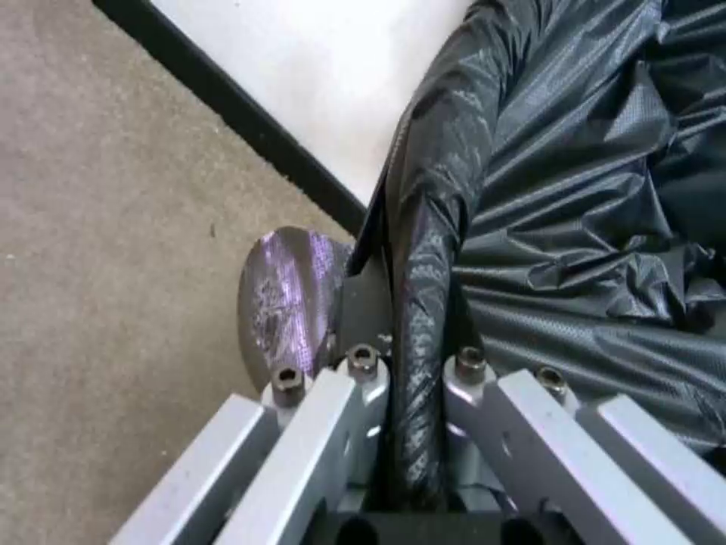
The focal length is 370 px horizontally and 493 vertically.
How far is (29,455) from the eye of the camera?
313 mm

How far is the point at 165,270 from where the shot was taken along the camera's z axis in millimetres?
432

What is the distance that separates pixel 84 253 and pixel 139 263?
51mm

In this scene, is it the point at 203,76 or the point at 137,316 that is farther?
the point at 203,76

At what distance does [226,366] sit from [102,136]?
0.25m

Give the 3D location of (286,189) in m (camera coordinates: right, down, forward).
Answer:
(-0.122, -0.104, 0.594)

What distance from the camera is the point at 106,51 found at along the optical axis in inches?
18.54

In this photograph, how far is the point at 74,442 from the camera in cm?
33.4

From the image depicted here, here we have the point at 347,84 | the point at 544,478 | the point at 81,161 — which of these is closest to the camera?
the point at 544,478

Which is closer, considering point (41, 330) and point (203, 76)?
point (41, 330)

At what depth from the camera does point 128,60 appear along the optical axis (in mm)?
486

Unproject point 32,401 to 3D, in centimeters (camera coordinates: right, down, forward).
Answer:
(-29.2, 8.3, 32.4)

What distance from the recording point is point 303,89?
1.708ft

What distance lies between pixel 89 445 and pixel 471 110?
1.291 ft

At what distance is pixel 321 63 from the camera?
19.47 inches

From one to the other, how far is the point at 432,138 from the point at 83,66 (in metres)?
0.51

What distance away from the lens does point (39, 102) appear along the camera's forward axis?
40.2 centimetres

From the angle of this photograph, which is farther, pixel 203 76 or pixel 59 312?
pixel 203 76

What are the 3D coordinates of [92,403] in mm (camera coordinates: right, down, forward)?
(-258, 91, 350)

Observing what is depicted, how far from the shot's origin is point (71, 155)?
40.5cm

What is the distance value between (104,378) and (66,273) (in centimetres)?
8.9

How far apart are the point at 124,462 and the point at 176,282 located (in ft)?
0.51

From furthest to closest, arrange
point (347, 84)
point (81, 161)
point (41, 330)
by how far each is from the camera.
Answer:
point (347, 84), point (81, 161), point (41, 330)
